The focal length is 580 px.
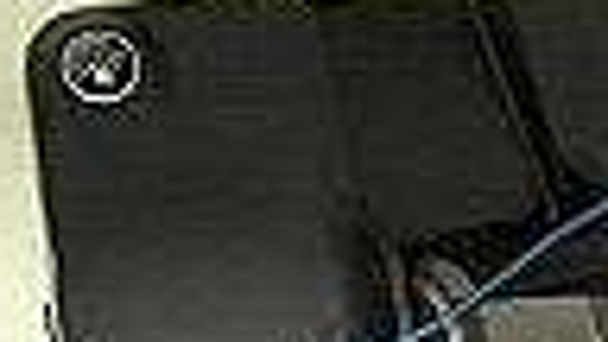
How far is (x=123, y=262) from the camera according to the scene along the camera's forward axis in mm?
408

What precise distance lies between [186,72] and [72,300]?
18.1cm

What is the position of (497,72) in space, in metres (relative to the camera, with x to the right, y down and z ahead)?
(0.185, -0.094, 0.537)

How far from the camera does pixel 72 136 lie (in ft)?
1.37

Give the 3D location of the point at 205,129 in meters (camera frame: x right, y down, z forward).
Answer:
(-0.073, -0.031, 0.435)

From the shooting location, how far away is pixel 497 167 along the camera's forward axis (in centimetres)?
50.5

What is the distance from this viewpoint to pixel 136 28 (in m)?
0.44

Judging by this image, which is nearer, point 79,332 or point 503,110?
point 79,332

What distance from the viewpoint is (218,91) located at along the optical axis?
1.454 ft

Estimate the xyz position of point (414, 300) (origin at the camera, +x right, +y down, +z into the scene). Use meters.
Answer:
(0.074, 0.087, 0.381)

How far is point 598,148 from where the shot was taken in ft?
1.64

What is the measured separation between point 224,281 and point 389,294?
117 mm

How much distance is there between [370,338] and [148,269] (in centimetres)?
16.3

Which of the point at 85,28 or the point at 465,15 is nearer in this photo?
the point at 85,28

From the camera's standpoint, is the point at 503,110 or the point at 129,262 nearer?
the point at 129,262

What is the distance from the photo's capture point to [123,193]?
1.369ft

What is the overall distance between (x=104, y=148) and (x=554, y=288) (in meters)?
0.31

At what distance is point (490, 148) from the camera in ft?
1.67

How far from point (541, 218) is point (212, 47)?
1.041 feet

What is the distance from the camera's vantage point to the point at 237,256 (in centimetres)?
41.6

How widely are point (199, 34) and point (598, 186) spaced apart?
360 mm
